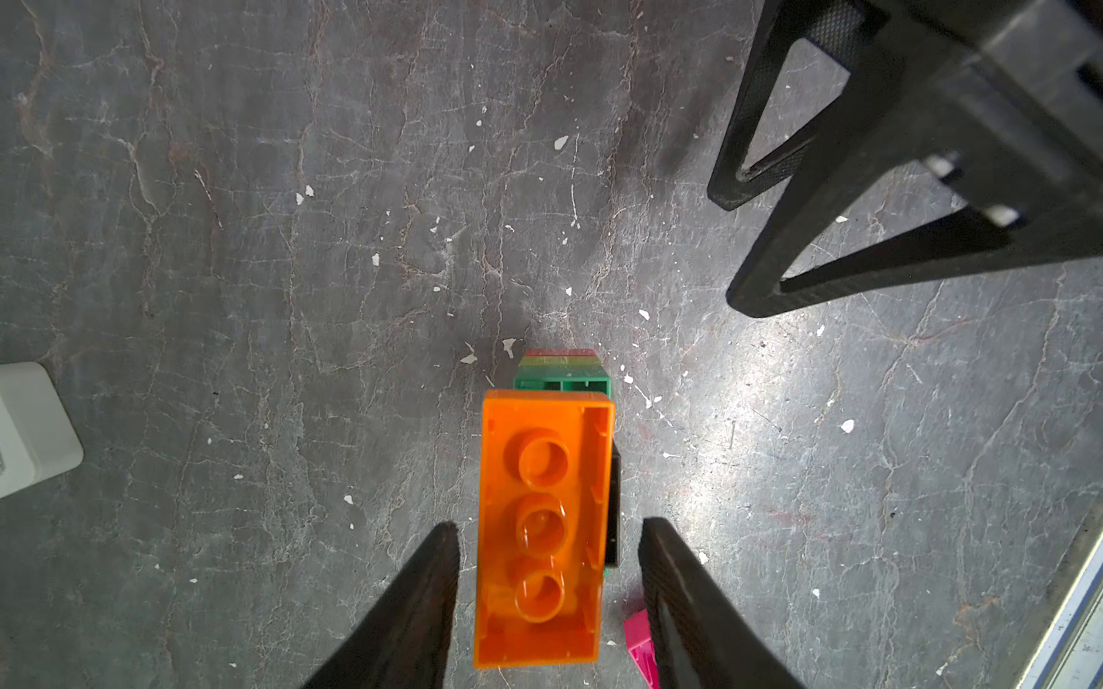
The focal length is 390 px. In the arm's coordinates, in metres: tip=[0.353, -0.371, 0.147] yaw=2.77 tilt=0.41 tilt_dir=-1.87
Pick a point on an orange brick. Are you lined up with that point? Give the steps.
Orange brick: at (540, 525)
Where the gripper would land: (550, 547)
Gap right in the picture ≈ -0.002 m
Gap up in the picture ≈ 0.009 m
Picture right, in the arm's axes = (cos(yaw), sin(yaw)) = (cos(2.77), sin(2.77)) = (-0.932, 0.363)
Picture up, in the arm's axes = (-sin(yaw), cos(yaw)) = (-0.363, -0.932)
Move = gap right · picture right + gap up · picture up = -0.002 · (-0.932, 0.363) + 0.009 · (-0.363, -0.932) = (-0.001, -0.009) m
Target = tip + move = (0.353, -0.371) + (-0.001, -0.009) = (0.352, -0.380) m
Distance to move = √((-0.001)² + (-0.009)²) = 0.009 m
Lined up (within 0.02 m)? 0.009 < 0.02, so yes
